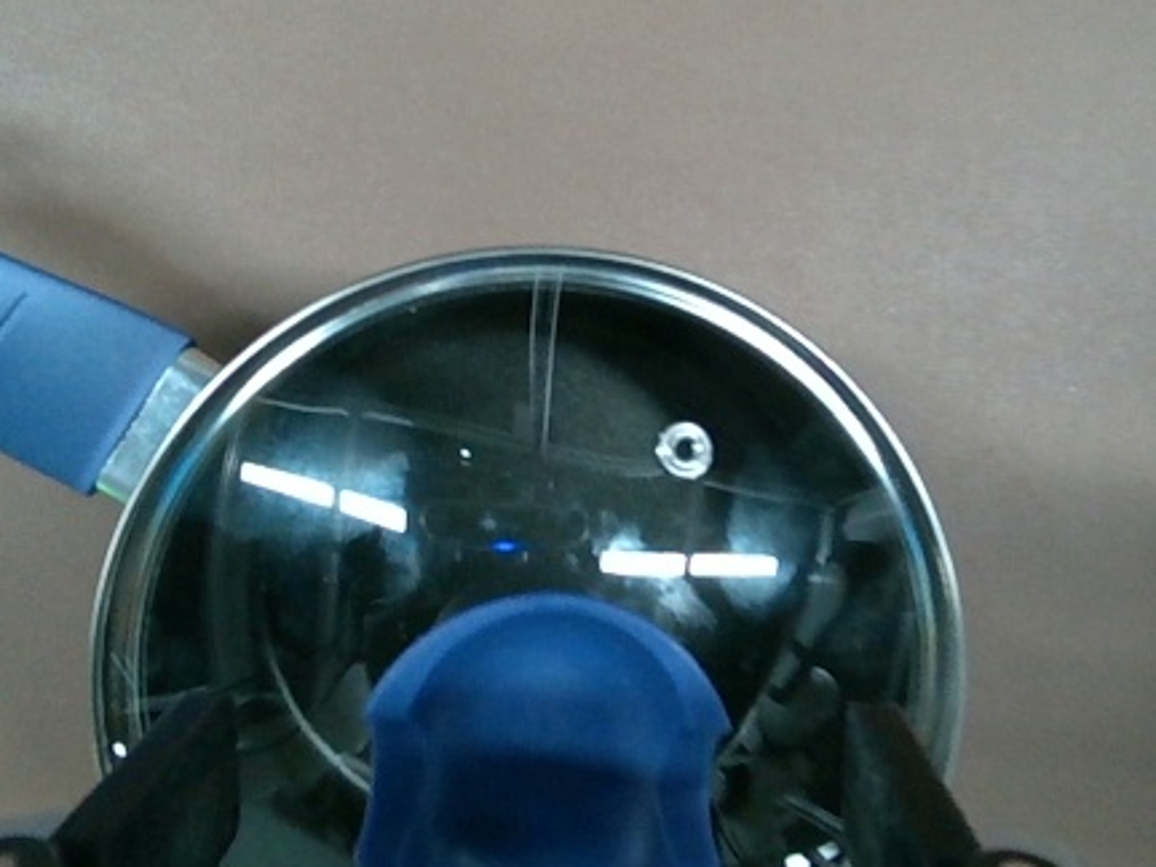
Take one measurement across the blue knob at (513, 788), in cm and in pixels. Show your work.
Actual span ≈ 5.3 cm
Opposite edges: (372, 778), (714, 803)
Span in pixels = √((714 − 372)² + (803 − 778)²) = 343 px
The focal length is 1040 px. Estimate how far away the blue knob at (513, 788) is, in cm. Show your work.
Distance from the camera = focal length × actual span / span in pixels = 1040 × 5.3 / 343 = 16.1 cm
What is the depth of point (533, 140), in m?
0.285
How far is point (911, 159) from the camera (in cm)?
29.4
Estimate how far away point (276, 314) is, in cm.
27.9
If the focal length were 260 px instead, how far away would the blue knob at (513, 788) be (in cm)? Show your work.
Distance from the camera = focal length × actual span / span in pixels = 260 × 5.3 / 343 = 4.0 cm
